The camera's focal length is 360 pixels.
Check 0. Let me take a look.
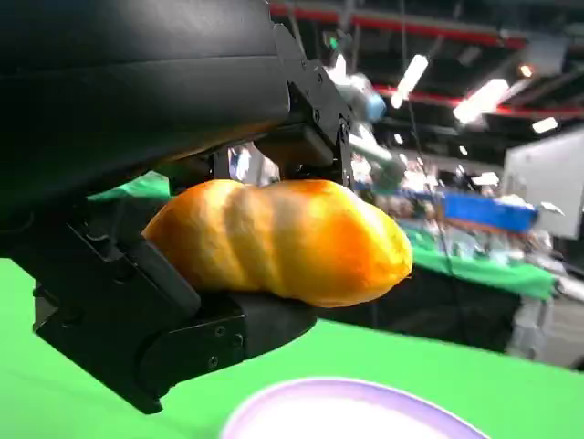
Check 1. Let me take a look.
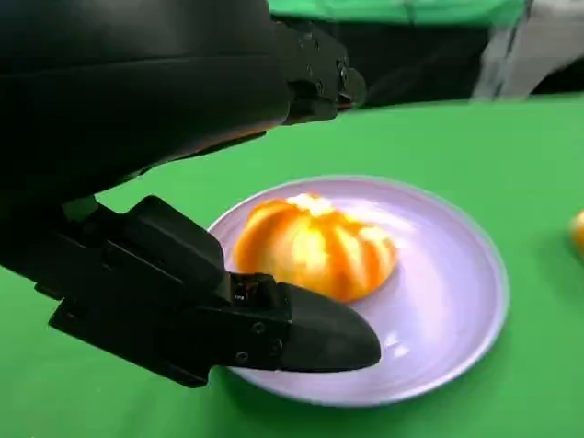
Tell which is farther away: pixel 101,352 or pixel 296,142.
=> Pixel 296,142, by depth.
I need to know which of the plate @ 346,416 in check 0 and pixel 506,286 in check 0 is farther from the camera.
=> Pixel 506,286 in check 0.
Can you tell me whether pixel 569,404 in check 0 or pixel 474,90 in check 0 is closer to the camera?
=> Pixel 569,404 in check 0.
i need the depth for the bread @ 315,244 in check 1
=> About 8.8 inches from the camera.
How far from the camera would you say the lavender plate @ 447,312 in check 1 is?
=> It's 8.5 inches away.
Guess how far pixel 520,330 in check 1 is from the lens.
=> Maybe 8.2 inches.
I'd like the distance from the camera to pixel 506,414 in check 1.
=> 6.7 inches.
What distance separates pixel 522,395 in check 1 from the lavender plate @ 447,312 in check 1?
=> The distance is about 2.1 inches.
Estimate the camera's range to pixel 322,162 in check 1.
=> 15.9 inches.
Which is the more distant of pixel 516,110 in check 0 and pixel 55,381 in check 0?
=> It's pixel 516,110 in check 0.
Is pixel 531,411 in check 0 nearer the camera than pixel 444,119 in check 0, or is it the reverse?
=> pixel 531,411 in check 0
